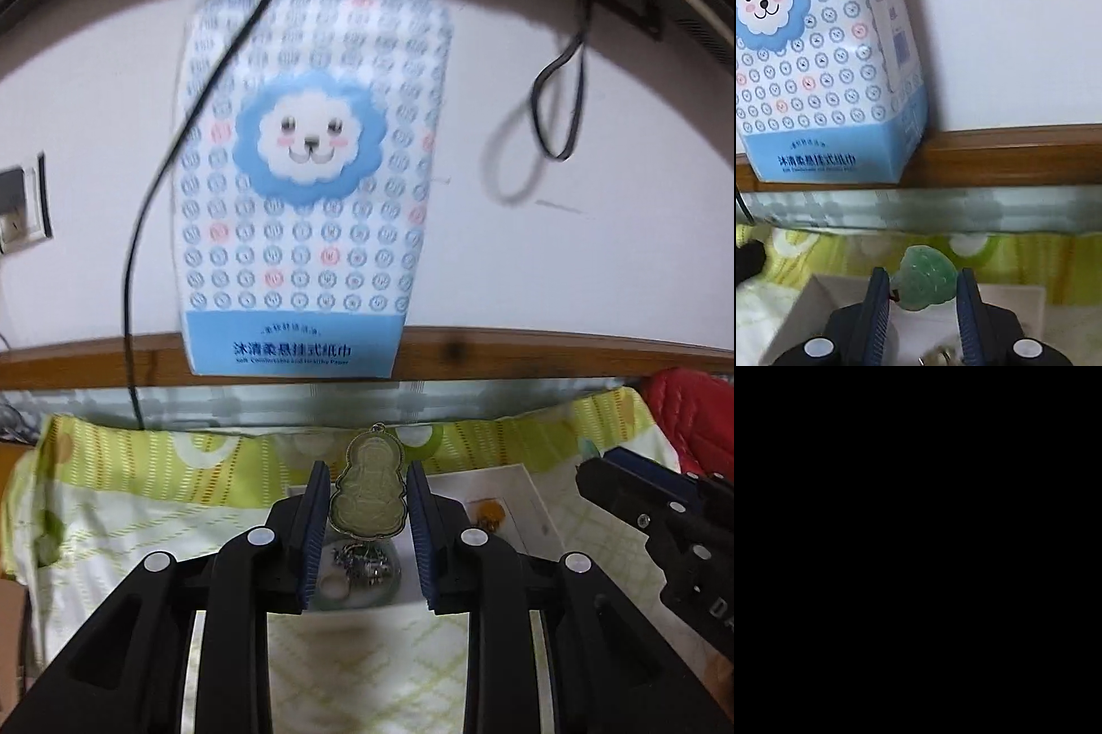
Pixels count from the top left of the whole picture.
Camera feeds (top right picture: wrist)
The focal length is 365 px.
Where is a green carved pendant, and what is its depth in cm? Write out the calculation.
Location: (930, 284)
Edge pixels: (921, 309), (927, 245)
Apparent span = √((927 − 921)² + (309 − 245)²) = 64 px
Actual span ≈ 2.5 cm
Depth = focal length × actual span ÷ apparent span = 365 × 2.5 ÷ 64 = 14.3 cm
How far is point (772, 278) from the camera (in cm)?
36.0
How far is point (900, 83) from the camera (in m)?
0.254
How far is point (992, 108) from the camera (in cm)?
29.6
